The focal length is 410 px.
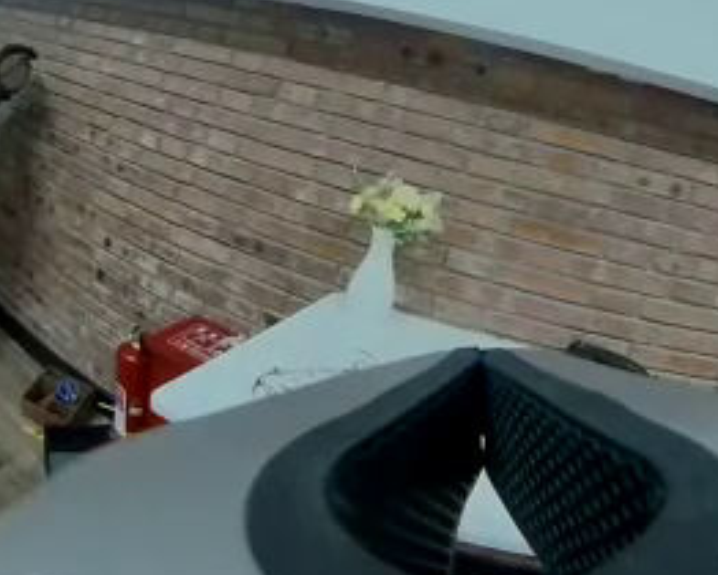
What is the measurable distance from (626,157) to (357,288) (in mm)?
675

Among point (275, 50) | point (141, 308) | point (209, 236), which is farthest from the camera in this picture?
point (141, 308)

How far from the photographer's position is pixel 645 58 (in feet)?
1.959

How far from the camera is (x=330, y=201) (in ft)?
3.367

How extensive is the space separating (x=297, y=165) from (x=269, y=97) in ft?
0.667

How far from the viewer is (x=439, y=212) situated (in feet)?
3.092

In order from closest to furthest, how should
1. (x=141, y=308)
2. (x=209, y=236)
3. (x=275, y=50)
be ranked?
(x=275, y=50), (x=209, y=236), (x=141, y=308)

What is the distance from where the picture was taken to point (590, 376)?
93mm

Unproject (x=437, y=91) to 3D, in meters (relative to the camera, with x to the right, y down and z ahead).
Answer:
(0.171, -0.455, 0.883)

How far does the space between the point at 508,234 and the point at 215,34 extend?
98.5 cm

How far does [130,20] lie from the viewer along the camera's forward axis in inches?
45.21

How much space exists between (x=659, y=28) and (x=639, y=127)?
24.0 centimetres

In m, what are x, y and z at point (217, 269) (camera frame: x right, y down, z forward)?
(-0.385, -0.038, 1.175)

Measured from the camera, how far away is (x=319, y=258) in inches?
41.97

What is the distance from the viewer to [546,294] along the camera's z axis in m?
0.901

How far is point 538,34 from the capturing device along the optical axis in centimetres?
65.8

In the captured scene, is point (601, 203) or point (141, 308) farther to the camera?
point (141, 308)

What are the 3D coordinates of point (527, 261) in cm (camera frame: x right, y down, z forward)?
(37.8, -4.6, 89.9)

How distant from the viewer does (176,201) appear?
3.884 ft

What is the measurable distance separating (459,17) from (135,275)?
1175mm

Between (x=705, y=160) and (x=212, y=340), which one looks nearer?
(x=705, y=160)

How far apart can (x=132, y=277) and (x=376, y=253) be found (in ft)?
2.751
